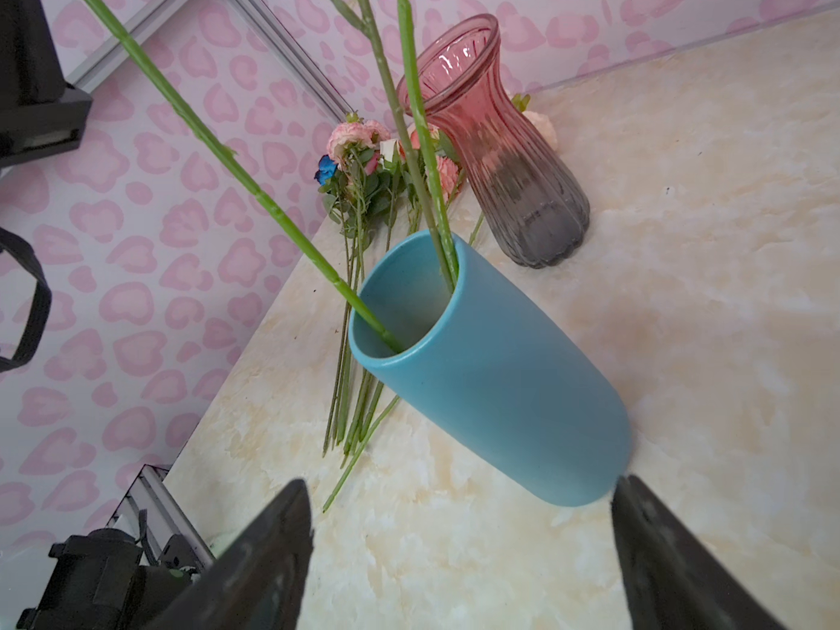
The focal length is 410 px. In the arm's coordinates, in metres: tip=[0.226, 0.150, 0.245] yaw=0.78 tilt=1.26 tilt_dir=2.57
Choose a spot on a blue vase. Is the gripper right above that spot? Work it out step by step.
Blue vase: at (492, 371)
Where the gripper would land: (674, 592)
Offset right in the image ≈ -0.020 m
Offset up in the image ≈ 0.065 m
Image right, in the arm's axes = (cos(yaw), sin(yaw)) = (cos(0.78), sin(0.78)) = (0.711, 0.703)
Image up, in the arm's axes = (-sin(yaw), cos(yaw)) = (-0.703, 0.711)
Move = offset right × image right + offset up × image up = -0.020 × (0.711, 0.703) + 0.065 × (-0.703, 0.711) = (-0.060, 0.032) m
Target = tip + move = (0.226, 0.150) + (-0.060, 0.032) = (0.166, 0.182) m
Length of the move = √((-0.060)² + 0.032²) = 0.068 m
Lined up (within 0.02 m)? 0.068 ≥ 0.02, so no
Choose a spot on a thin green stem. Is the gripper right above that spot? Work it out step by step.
Thin green stem: at (412, 57)
Where the gripper would land: (674, 592)
Offset right in the image ≈ 0.014 m (measured in the arm's xy plane; from this camera angle, the point appears left of the landing spot)
Offset up in the image ≈ 0.117 m
Image right, in the arm's axes = (cos(yaw), sin(yaw)) = (cos(0.78), sin(0.78)) = (0.711, 0.703)
Image up, in the arm's axes = (-sin(yaw), cos(yaw)) = (-0.703, 0.711)
Move = offset right × image right + offset up × image up = 0.014 × (0.711, 0.703) + 0.117 × (-0.703, 0.711) = (-0.072, 0.093) m
Target = tip + move = (0.226, 0.150) + (-0.072, 0.093) = (0.154, 0.243) m
Length of the move = √((-0.072)² + 0.093²) = 0.118 m
Lined up (within 0.02 m)? 0.118 ≥ 0.02, so no
